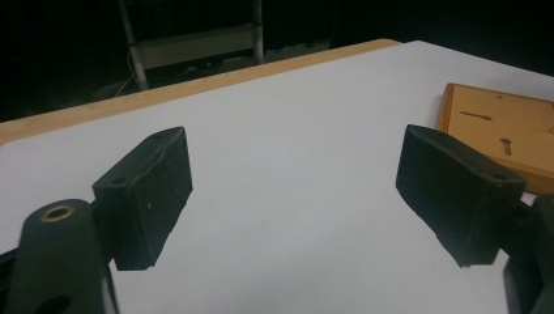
From the lens, the surface at column 439, row 32 is about 889mm away.
For the surface at column 467, row 209 versus the surface at column 452, row 296, closer to the camera is the surface at column 467, row 209.
As far as I can tell, the surface at column 239, row 189 is 244mm from the camera.
Seen from the camera, the surface at column 463, row 46 lies at a depth of 822mm.
Between the surface at column 397, row 200 and the surface at column 272, row 254, the one lying at greater depth is the surface at column 397, row 200.
The distance separating the surface at column 239, row 189 and the surface at column 452, row 296 is roughly 167mm.
The distance of the surface at column 272, row 254 from the surface at column 467, row 209 is about 140mm.
